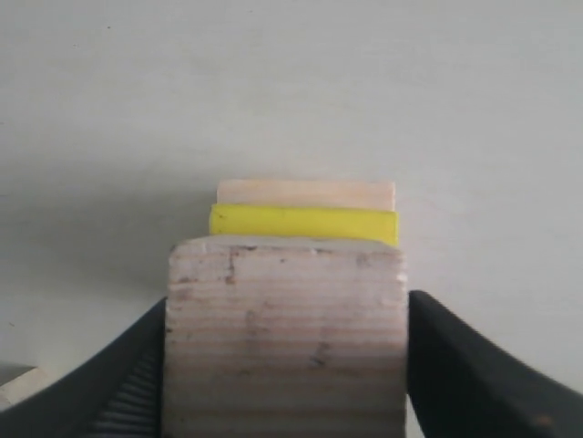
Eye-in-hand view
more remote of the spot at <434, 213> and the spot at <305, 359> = The spot at <434, 213>
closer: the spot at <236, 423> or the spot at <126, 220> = The spot at <236, 423>
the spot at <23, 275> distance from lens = 29.8 centimeters
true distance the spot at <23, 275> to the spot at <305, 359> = 27.5 centimeters
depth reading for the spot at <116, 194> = 29.4 centimeters
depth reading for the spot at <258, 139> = 28.7 centimeters
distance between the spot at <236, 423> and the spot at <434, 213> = 21.4 centimeters
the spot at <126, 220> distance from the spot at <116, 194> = 1.8 centimeters
